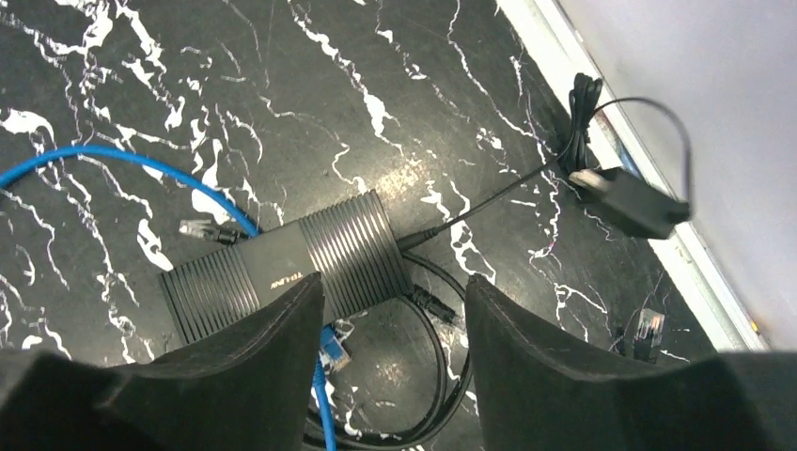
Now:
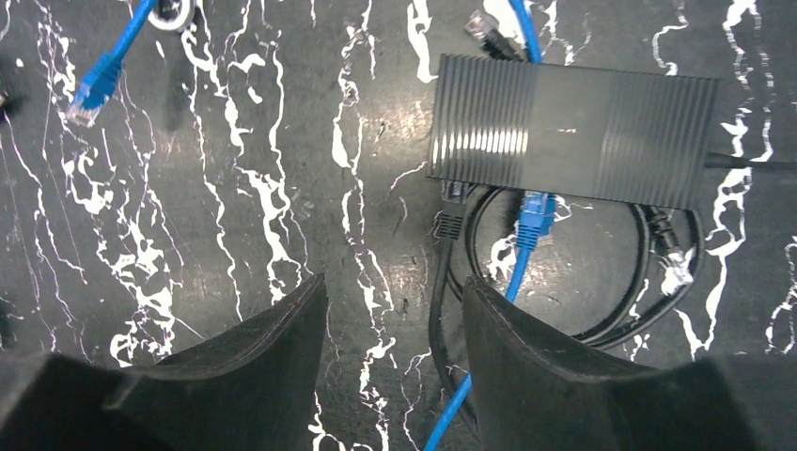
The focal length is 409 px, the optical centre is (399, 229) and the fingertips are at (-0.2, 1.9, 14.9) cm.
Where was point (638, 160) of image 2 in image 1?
[353, 274]
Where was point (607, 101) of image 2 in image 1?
[304, 245]
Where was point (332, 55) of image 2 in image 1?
[95, 305]
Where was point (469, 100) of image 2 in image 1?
[200, 295]
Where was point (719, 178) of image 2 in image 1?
[447, 238]
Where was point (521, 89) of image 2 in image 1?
[234, 268]
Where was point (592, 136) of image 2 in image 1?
[308, 275]
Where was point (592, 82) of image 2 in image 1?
[285, 236]
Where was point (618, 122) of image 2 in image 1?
[320, 255]
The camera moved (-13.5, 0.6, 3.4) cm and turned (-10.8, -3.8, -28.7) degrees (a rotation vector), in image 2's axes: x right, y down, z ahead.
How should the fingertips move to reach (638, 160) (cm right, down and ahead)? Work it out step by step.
In image 1: (353, 274)
Lens distortion: small
Corrected for the turn = (353, 274) rotated by (10.8, 3.8, 28.7) degrees = (382, 179)
Parallax in x = 382 − 638 = -256 px
Pixels from centre = 382 − 399 = -17 px
Depth = (focal length × move right − pixels from centre × move ahead) ÷ parallax = (409 × (-13.5) − (-17) × 3.4) ÷ (-256) = (-5521.5 − (-57.8)) ÷ (-256) = -5463.7 ÷ (-256) = 21.3 cm
Right of the camera ≈ 12.6 cm
Down from the camera ≈ -3.7 cm
Offset = (right, down, depth) − fingertips = (12.6, -3.7, 21.3) − (-0.2, 1.9, 14.9) = (12.8, -5.6, 6.4) cm
Between the fingers? no
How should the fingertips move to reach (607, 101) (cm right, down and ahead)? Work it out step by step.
In image 1: (304, 245)
Lens distortion: small
Corrected for the turn = (304, 245) rotated by (10.8, 3.8, 28.7) degrees = (353, 129)
Parallax in x = 353 − 607 = -254 px
Pixels from centre = 353 − 399 = -46 px
Depth = (focal length × move right − pixels from centre × move ahead) ÷ parallax = (409 × (-13.5) − (-46) × 3.4) ÷ (-254) = (-5521.5 − (-156.4)) ÷ (-254) = -5365.1 ÷ (-254) = 21.1 cm
Right of the camera ≈ 10.9 cm
Down from the camera ≈ -6.7 cm
Offset = (right, down, depth) − fingertips = (10.9, -6.7, 21.1) − (-0.2, 1.9, 14.9) = (11.1, -8.6, 6.2) cm
Between the fingers? no
